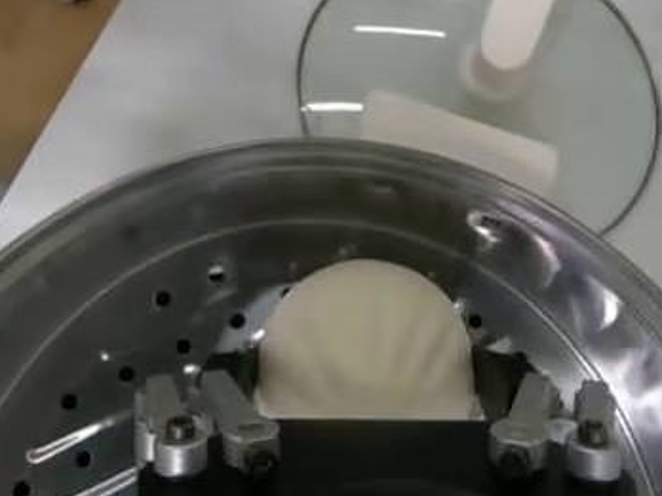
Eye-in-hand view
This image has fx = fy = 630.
Give me the depth of the surface at (484, 479). Report lengths in cm. -> 14.7
From the camera's viewpoint, is the steamed baozi at pixel (366, 346) closer in than the surface at (166, 472)? Yes or no? -> No.
the surface at (58, 164) or the surface at (478, 278) nearer to camera -> surface at (478, 278)
How far back from the lens is the perforated floor at pixel (84, 434)? Report lengths in cm. -> 25.4
Give the depth of the surface at (472, 434) relative to the camera. Report lengths in cm. -> 15.9
